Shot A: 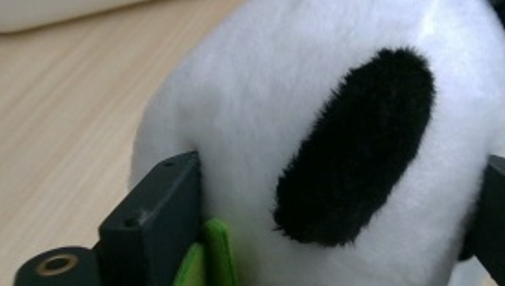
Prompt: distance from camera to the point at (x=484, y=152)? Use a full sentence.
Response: The point at (x=484, y=152) lies at roughly 9 centimeters from the camera.

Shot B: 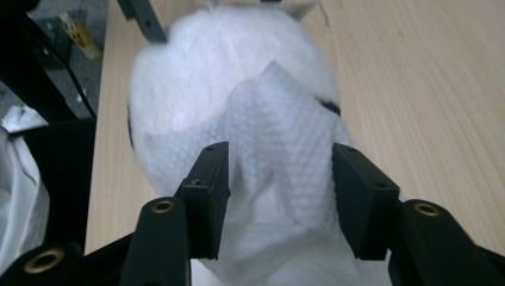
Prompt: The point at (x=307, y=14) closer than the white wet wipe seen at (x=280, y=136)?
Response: nope

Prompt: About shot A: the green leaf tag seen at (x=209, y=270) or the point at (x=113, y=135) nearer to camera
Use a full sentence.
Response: The green leaf tag seen at (x=209, y=270) and the point at (x=113, y=135) differ in depth, and the closer of them is the green leaf tag seen at (x=209, y=270).

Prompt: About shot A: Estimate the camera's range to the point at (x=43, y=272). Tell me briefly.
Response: The point at (x=43, y=272) is at a depth of 7 centimeters.

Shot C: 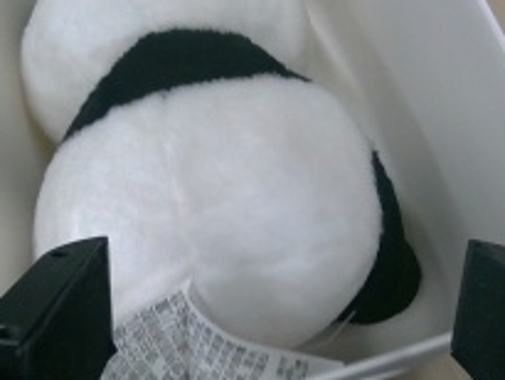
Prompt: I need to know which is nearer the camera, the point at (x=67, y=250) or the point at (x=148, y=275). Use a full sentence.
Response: Between the point at (x=67, y=250) and the point at (x=148, y=275), the one that comes first in depth is the point at (x=67, y=250).

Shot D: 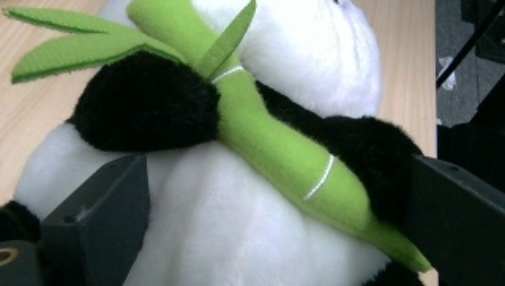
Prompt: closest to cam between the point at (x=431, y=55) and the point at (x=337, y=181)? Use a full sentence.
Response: Of the two, the point at (x=431, y=55) and the point at (x=337, y=181), the one nearest the camera is the point at (x=337, y=181).

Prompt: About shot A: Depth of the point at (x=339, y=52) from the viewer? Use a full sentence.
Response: The distance from the camera to the point at (x=339, y=52) is 9 centimeters.

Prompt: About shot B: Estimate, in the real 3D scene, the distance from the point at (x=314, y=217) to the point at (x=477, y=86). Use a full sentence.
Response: Measured point to point, the point at (x=314, y=217) and the point at (x=477, y=86) are 29 centimeters apart.

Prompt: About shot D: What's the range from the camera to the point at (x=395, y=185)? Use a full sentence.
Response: The estimated depth of the point at (x=395, y=185) from the camera is 9 centimeters.

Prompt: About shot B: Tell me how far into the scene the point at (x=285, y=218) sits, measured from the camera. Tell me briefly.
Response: The point at (x=285, y=218) is at a depth of 10 centimeters.

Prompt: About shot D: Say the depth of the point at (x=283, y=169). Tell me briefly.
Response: The depth of the point at (x=283, y=169) is 9 centimeters.

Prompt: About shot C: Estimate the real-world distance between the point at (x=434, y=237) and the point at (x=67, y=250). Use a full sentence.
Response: The real-world distance between the point at (x=434, y=237) and the point at (x=67, y=250) is approximately 22 centimeters.

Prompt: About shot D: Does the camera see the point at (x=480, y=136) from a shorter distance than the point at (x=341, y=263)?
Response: nope

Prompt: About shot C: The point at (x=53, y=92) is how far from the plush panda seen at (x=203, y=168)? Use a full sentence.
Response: The 3D distance between the plush panda seen at (x=203, y=168) and the point at (x=53, y=92) comes to 10 centimeters.

